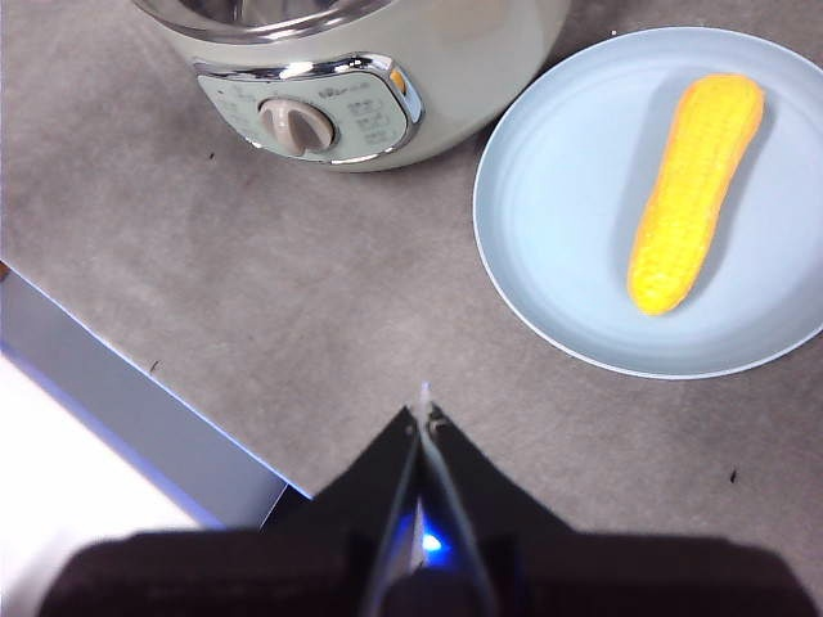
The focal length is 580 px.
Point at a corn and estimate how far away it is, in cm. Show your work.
Pixel: (718, 115)
Edges: (640, 308), (735, 74)
Span in pixels = sqrt((735 - 640)^2 + (308 - 74)^2) = 253 px
Physical span: about 13.0 cm
Depth = focal length * physical span / span in pixels = 580 * 13.0 / 253 = 29.8 cm
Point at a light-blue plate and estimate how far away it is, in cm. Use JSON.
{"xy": [567, 172], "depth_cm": 34.3}
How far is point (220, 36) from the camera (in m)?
0.272
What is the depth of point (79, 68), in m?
0.497
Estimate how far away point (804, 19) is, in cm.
33.6
